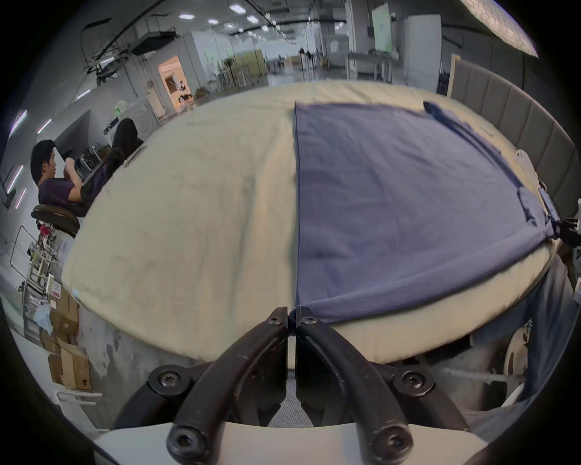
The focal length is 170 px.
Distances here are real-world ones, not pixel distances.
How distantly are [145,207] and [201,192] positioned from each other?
14.5 centimetres

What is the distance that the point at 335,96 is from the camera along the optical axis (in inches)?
17.63

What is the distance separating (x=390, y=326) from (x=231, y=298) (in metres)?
0.147

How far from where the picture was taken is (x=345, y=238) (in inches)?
6.54

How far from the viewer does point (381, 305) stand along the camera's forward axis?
12.7 centimetres

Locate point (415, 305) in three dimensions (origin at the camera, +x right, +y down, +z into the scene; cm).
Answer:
(11.7, 6.8, 12.4)

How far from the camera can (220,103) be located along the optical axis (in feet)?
2.242

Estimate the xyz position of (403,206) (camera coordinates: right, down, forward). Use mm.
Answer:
(135, -32, 176)

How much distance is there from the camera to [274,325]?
0.082m

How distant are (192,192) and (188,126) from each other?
519mm

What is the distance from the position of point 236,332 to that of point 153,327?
10.9 cm

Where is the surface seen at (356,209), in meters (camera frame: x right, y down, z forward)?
(0.074, -0.027, 0.183)

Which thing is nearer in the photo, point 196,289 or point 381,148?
point 196,289

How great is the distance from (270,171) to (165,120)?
643.8 cm

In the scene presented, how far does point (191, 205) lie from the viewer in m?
0.227

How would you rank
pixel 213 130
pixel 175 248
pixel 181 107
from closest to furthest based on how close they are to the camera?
pixel 175 248
pixel 213 130
pixel 181 107

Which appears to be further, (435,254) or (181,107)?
(181,107)

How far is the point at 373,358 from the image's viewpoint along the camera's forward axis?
0.108 metres

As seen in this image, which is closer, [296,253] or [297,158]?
[296,253]

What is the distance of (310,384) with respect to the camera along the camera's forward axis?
71mm

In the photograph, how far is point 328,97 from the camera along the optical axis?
1.447 feet

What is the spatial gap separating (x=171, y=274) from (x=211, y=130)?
0.424m

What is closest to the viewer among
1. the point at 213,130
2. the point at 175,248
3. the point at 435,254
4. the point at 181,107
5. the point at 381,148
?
the point at 435,254
